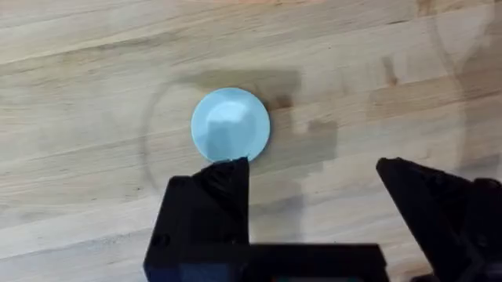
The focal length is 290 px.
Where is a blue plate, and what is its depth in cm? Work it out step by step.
Location: (230, 121)
Opposite edges: (191, 124), (269, 124)
Apparent span = 269 - 191 = 78 px
Actual span ~ 11.4 cm
Distance from the camera = focal length * actual span / apparent span = 290 * 11.4 / 78 = 42.4 cm
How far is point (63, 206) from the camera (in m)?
0.428
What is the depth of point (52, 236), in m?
0.432
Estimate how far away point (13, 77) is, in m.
0.401
